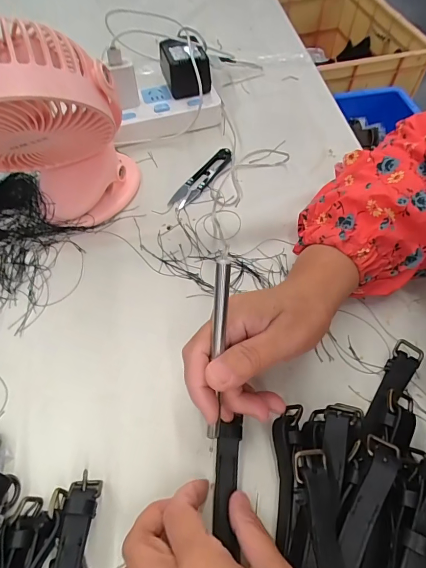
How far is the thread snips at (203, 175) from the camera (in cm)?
41.9
